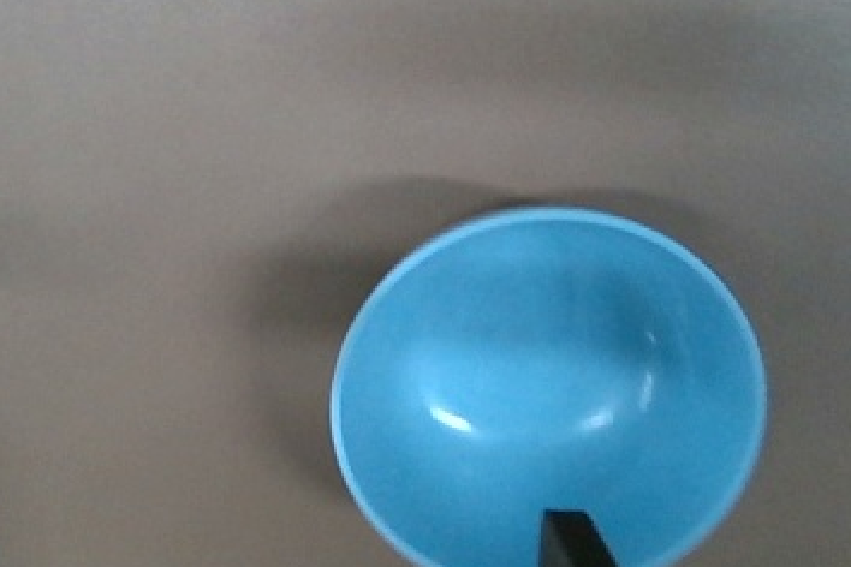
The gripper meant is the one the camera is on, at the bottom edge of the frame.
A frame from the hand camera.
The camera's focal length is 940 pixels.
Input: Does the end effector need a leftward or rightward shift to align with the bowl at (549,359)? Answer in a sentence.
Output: In this image, the bowl at (549,359) sits on the gripper's right.
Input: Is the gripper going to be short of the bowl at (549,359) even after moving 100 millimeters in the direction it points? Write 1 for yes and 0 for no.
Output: 1
